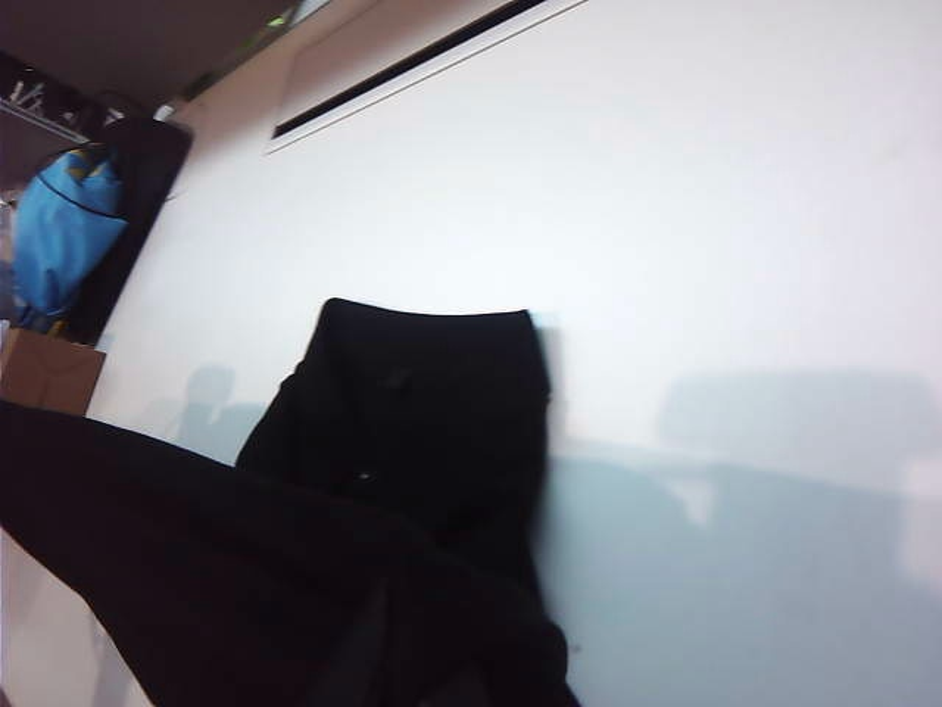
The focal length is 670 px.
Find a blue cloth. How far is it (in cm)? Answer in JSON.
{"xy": [66, 227], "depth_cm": 79.3}
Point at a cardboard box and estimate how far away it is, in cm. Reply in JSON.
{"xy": [50, 374], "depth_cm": 74.5}
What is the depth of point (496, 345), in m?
0.309
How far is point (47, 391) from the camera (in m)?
0.745
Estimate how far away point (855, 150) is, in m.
0.241
